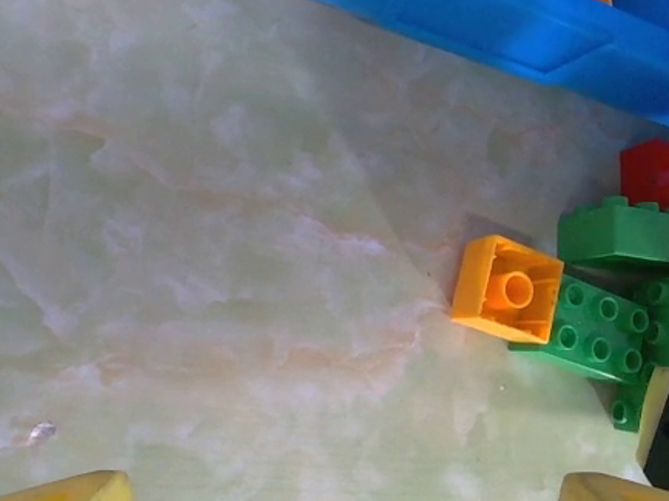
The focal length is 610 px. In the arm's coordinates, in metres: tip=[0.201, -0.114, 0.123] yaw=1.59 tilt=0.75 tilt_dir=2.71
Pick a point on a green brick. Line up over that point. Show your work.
Green brick: pixel (609, 236)
Going straight down, the gripper lands at: (218, 412)
Offset right in the image ≈ 0.139 m
Offset up in the image ≈ 0.064 m
Image right, in the arm's axes = (cos(yaw), sin(yaw)) = (cos(1.59), sin(1.59)) = (-0.019, 1.000)
Image up, in the arm's axes = (-sin(yaw), cos(yaw)) = (-1.000, -0.019)
Move = offset right × image right + offset up × image up = 0.139 × (-0.019, 1.000) + 0.064 × (-1.000, -0.019) = (-0.067, 0.138) m
New position = tip + move = (0.201, -0.114) + (-0.067, 0.138) = (0.134, 0.024) m
Length of the move = √((-0.067)² + 0.138²) = 0.153 m
Lined up before moving (within 0.02 m)? 0.153 ≥ 0.02, so no
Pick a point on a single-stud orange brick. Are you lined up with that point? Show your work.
Single-stud orange brick: pixel (507, 287)
Going straight down, the gripper lands at: (218, 412)
Offset right in the image ≈ 0.101 m
Offset up in the image ≈ 0.044 m
Image right, in the arm's axes = (cos(yaw), sin(yaw)) = (cos(1.59), sin(1.59)) = (-0.019, 1.000)
Image up, in the arm's axes = (-sin(yaw), cos(yaw)) = (-1.000, -0.019)
Move = offset right × image right + offset up × image up = 0.101 × (-0.019, 1.000) + 0.044 × (-1.000, -0.019) = (-0.046, 0.100) m
New position = tip + move = (0.201, -0.114) + (-0.046, 0.100) = (0.155, -0.014) m
Length of the move = √((-0.046)² + 0.100²) = 0.110 m
Lined up (within 0.02 m)? 0.110 ≥ 0.02, so no
